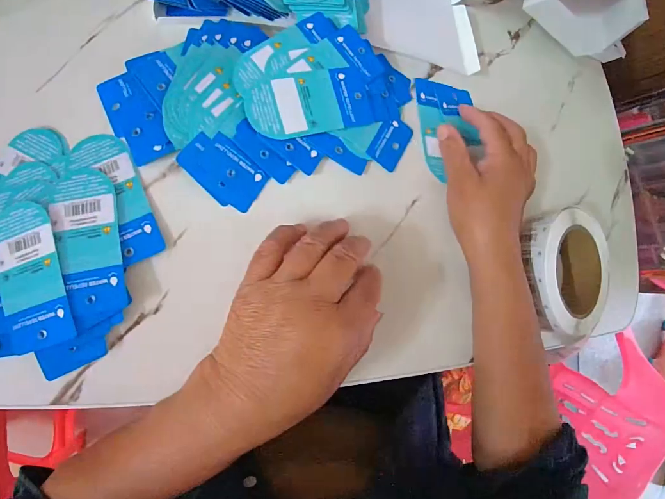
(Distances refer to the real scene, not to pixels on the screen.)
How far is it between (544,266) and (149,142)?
0.307m

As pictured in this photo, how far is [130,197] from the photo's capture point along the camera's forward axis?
228mm

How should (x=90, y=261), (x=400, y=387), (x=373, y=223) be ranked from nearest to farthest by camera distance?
1. (x=90, y=261)
2. (x=373, y=223)
3. (x=400, y=387)

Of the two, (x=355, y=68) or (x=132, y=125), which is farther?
(x=355, y=68)

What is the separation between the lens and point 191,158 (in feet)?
0.780

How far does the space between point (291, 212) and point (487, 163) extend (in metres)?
0.154

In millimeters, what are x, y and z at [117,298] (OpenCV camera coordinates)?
(-130, 27, 212)

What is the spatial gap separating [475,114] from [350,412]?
29.0 centimetres

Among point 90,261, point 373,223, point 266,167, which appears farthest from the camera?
point 373,223

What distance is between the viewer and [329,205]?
11.04 inches

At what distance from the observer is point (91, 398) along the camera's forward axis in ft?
0.678

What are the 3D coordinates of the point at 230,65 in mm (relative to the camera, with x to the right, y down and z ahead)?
(-66, -129, 245)

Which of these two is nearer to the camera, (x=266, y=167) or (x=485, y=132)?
(x=266, y=167)

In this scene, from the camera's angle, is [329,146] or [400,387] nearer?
[329,146]

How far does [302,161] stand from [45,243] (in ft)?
0.587

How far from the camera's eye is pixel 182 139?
0.235 metres

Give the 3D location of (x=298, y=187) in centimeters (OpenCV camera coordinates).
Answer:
(-2.3, -4.3, 27.1)

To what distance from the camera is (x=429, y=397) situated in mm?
357

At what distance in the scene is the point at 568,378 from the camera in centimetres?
88.8

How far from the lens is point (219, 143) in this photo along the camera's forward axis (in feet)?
0.804

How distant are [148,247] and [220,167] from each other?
6.9cm

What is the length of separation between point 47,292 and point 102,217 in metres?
0.059

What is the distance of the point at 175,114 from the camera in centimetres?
23.2
